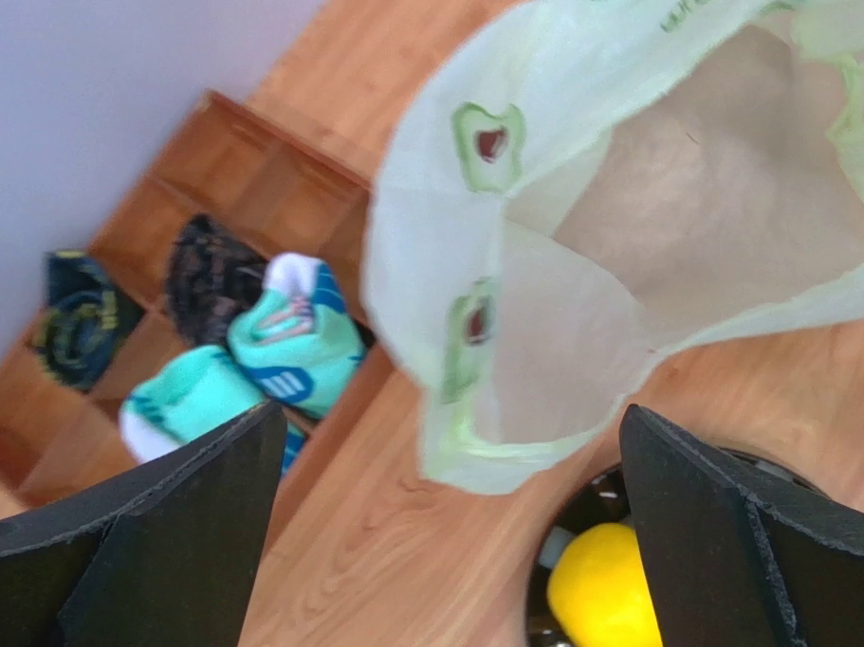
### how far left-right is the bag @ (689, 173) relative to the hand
For the bag @ (689, 173): 17.7 cm to the right.

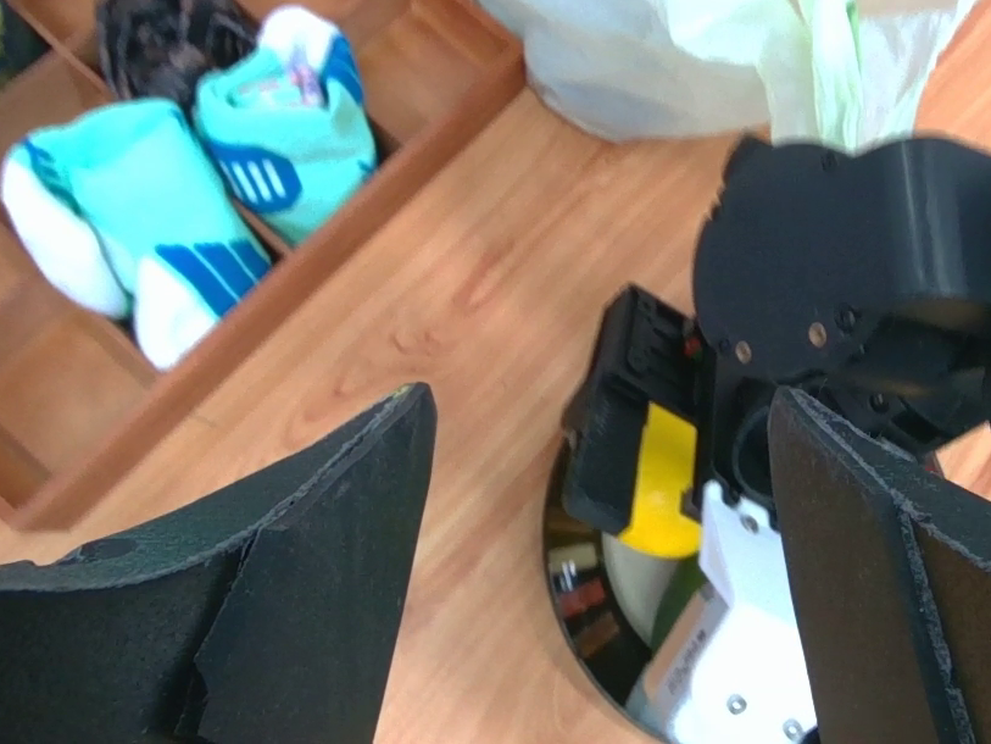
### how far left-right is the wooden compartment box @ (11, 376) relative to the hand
For the wooden compartment box @ (11, 376): 31.1 cm to the left.

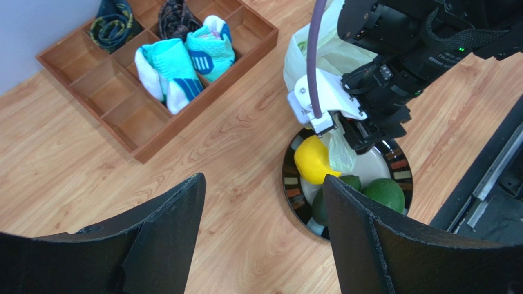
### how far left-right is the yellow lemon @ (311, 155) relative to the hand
For the yellow lemon @ (311, 155): 6.9 cm to the right.

